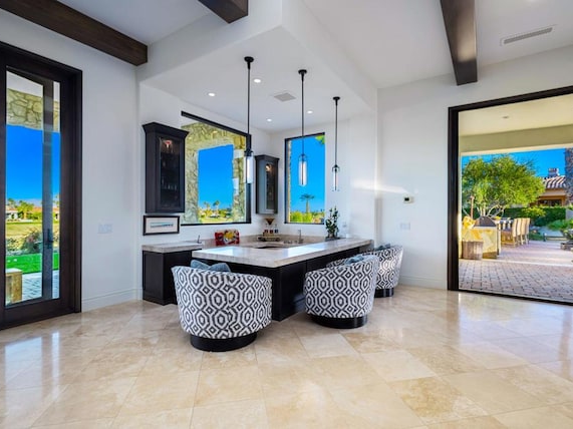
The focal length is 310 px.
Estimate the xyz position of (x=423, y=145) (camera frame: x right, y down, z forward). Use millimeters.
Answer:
(2322, -1160, 5255)

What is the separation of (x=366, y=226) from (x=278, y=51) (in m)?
3.33

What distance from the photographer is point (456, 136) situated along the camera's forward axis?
504cm

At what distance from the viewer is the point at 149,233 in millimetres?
4570

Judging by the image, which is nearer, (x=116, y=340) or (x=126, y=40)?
(x=116, y=340)

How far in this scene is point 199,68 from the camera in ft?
13.1

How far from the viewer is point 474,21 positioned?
3345 millimetres

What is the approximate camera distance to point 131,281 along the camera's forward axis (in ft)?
14.8

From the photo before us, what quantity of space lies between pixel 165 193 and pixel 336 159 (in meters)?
3.27

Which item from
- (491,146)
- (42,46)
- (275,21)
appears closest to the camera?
(275,21)

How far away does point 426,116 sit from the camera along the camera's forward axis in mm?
5216

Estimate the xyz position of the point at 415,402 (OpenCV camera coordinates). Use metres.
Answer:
(0.85, 1.24, 2.05)

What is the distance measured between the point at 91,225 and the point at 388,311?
3944 mm

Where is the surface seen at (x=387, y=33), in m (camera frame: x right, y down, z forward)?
(1.28, -2.28, 3.92)

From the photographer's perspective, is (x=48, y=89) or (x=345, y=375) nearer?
(x=345, y=375)

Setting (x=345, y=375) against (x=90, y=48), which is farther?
(x=90, y=48)

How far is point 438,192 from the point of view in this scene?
5128 millimetres

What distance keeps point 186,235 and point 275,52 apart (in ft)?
10.2

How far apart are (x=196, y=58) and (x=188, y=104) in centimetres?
159

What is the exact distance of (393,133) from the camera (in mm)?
5537

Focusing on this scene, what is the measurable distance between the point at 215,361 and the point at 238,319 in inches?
14.8

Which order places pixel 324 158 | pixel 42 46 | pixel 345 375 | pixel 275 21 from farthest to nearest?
pixel 324 158 > pixel 42 46 > pixel 275 21 > pixel 345 375

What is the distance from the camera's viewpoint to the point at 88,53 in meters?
4.01
